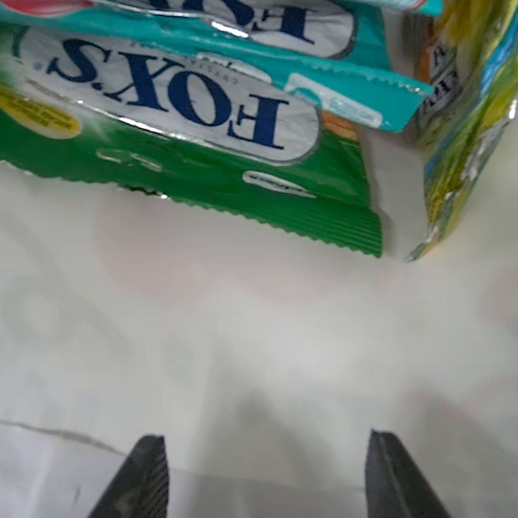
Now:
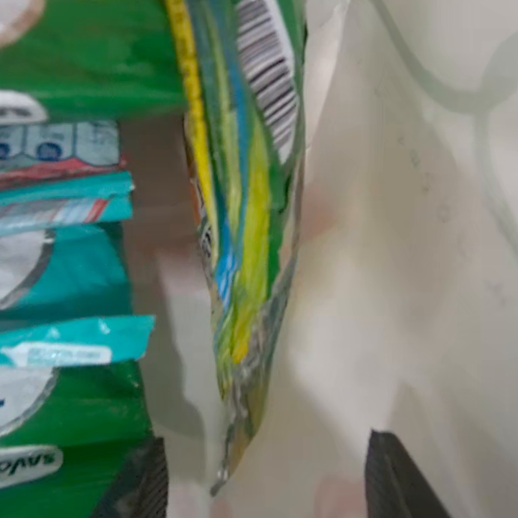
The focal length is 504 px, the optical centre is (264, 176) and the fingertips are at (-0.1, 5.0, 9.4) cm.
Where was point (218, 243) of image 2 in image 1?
[507, 29]
